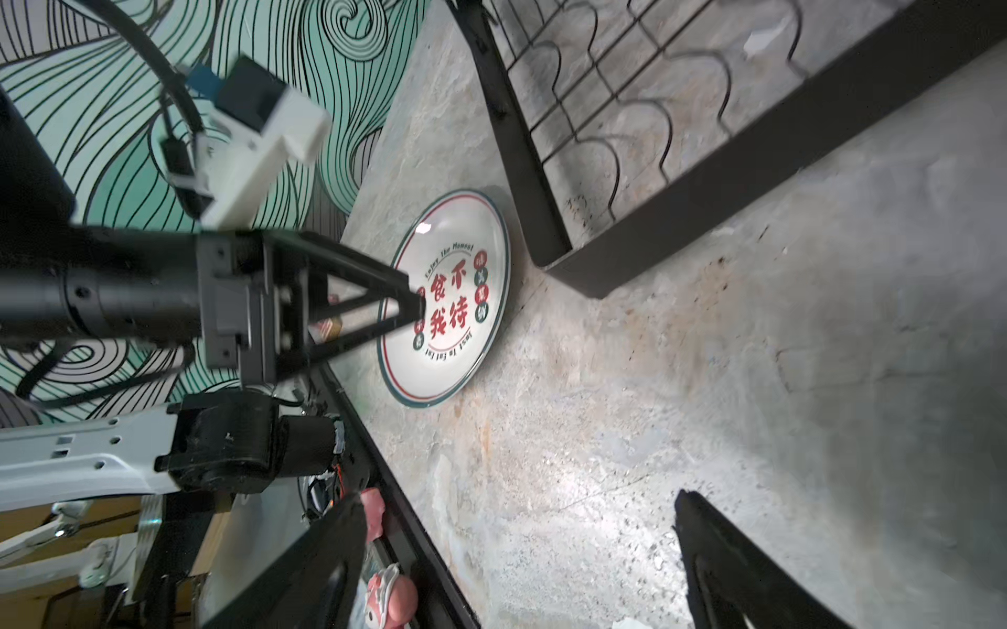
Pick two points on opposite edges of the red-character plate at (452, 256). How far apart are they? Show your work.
Actual size ≈ 19.7 cm
Opposite edges: (427, 405), (465, 190)
Size in the image = √((465 - 427)² + (405 - 190)²) = 218 px
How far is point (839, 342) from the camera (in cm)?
15.5
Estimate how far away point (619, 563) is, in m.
0.195
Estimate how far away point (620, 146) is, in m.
0.253
